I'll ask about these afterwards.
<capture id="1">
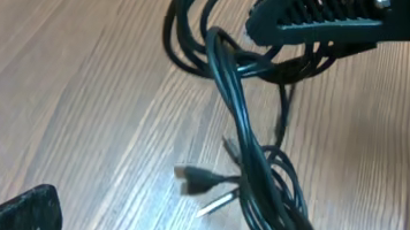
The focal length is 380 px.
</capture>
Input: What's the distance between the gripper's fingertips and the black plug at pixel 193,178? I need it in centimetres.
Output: 37.6
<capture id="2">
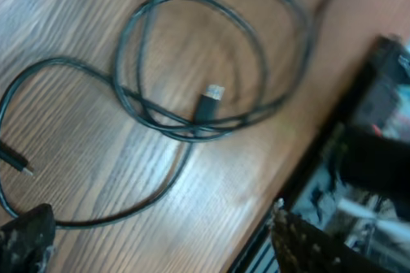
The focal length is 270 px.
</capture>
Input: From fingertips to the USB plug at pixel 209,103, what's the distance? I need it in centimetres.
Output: 16.0
